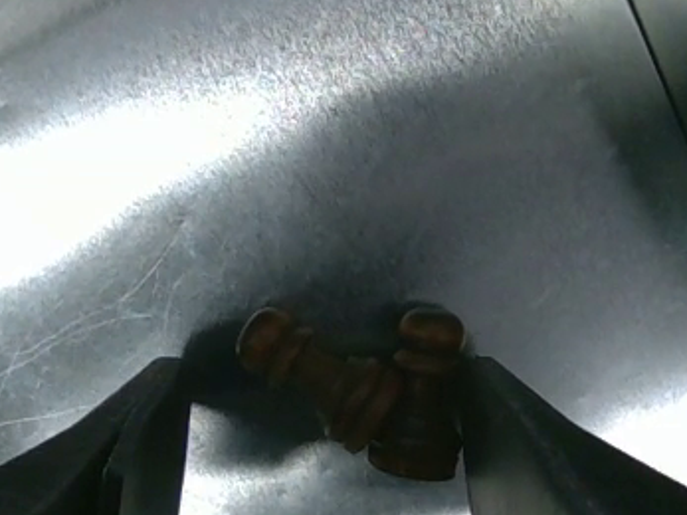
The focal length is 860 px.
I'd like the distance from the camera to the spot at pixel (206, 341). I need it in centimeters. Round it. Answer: roughly 15 centimeters
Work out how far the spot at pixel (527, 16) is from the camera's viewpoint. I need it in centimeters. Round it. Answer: roughly 14 centimeters
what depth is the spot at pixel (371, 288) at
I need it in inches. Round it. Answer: roughly 6 inches
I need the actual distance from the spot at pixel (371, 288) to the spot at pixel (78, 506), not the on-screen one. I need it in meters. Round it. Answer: roughly 0.08 meters
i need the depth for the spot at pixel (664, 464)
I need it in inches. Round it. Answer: roughly 6 inches
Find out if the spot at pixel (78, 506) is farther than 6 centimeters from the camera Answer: yes
